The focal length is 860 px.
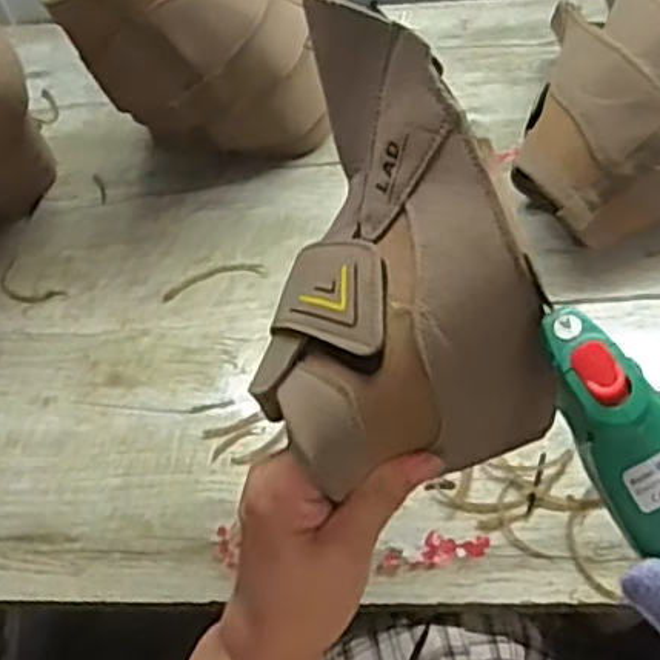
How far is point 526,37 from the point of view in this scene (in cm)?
80.2

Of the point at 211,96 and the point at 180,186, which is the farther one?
the point at 180,186

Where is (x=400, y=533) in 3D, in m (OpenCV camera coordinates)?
(0.044, 0.123, 0.533)

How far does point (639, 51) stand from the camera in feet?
1.86

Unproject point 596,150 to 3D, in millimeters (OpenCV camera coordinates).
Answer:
(184, -124, 572)

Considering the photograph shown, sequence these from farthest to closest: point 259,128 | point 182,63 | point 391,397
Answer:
point 259,128, point 182,63, point 391,397

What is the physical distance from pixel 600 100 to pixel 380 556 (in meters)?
0.34

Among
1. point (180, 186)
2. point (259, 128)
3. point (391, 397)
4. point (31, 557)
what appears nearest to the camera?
point (391, 397)

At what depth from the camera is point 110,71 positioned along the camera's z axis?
634 mm

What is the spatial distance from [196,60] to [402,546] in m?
0.37

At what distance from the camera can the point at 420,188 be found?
0.35 meters

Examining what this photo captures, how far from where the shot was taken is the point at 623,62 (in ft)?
1.88

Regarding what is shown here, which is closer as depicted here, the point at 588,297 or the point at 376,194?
the point at 376,194

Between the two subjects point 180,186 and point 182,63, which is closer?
point 182,63

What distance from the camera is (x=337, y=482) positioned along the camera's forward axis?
342 mm

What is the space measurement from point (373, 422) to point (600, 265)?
0.37 m

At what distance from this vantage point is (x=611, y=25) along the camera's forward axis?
0.62 m

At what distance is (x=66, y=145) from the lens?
0.81m

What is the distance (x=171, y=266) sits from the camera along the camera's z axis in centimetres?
69.4

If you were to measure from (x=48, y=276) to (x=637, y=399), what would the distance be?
53.7 cm

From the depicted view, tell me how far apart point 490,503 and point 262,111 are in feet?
1.14

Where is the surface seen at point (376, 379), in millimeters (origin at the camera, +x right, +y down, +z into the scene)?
(18, 18, 329)

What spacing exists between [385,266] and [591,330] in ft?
0.28
